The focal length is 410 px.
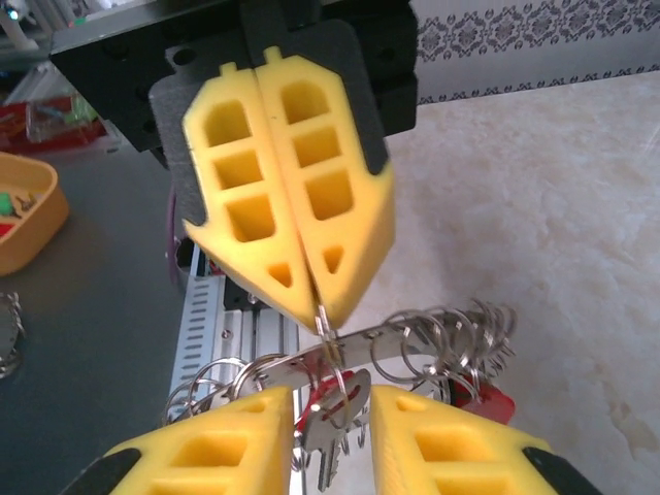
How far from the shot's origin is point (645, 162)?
525 millimetres

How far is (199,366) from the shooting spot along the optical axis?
412 millimetres

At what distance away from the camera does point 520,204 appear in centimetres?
50.2

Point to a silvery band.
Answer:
[413,341]

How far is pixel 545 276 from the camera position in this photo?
1.423 feet

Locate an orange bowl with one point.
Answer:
(21, 206)

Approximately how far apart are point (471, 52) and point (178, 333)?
2.054 ft

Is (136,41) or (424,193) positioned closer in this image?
(136,41)

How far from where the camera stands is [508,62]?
0.690 m

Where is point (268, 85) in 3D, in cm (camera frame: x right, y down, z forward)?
(-1.5, -3.9, 9.5)

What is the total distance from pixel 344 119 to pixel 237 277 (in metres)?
0.046

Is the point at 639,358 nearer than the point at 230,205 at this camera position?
No

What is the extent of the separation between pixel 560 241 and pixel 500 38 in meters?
0.392

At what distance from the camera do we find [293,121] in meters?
0.102

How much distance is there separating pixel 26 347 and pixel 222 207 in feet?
1.597

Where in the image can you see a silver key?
(335, 423)

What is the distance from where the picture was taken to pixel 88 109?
72.0 cm

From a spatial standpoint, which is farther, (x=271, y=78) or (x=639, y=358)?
(x=639, y=358)

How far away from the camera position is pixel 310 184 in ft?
0.308

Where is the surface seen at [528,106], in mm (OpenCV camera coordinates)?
(309, -226, 626)
